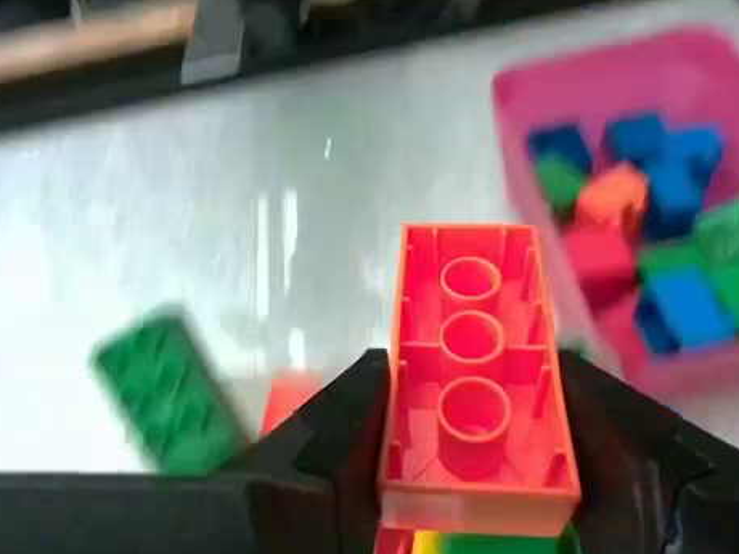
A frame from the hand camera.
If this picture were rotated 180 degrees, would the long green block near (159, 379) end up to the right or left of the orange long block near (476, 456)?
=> right
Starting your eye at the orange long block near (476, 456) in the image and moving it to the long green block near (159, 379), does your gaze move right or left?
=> left
